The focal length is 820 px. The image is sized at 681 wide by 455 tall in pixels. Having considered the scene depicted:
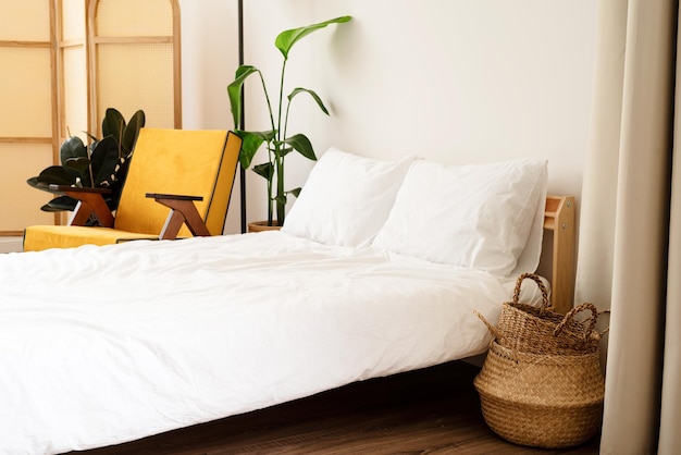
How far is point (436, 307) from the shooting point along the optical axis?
235 centimetres

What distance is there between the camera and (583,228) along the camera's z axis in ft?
7.59

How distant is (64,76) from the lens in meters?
5.64

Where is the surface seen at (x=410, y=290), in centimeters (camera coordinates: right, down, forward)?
(20, 18, 238)

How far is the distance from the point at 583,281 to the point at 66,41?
4.34 metres

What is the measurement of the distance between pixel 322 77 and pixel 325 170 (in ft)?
2.48

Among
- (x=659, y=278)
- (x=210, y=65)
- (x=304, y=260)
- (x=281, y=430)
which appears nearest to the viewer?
(x=659, y=278)

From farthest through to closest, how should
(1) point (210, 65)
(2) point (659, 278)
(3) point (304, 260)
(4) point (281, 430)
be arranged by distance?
(1) point (210, 65) > (3) point (304, 260) > (4) point (281, 430) > (2) point (659, 278)

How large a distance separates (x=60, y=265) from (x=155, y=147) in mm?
1641

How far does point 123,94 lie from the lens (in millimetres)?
5160

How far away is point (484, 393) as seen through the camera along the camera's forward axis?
2342 mm

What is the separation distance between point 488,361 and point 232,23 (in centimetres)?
332

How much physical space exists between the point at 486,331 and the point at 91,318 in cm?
113

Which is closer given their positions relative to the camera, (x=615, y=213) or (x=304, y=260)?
(x=615, y=213)

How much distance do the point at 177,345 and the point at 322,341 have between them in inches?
15.6

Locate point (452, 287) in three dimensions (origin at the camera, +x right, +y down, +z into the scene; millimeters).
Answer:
(332, 180, 2439)

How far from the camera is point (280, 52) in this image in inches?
180

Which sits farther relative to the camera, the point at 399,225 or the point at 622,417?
the point at 399,225

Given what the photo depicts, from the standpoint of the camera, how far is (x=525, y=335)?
229cm

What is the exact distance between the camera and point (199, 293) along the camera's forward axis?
2.32m

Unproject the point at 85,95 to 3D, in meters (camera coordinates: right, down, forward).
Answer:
(-1.67, -0.86, 5.34)

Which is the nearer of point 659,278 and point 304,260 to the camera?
point 659,278

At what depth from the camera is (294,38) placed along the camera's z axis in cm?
399
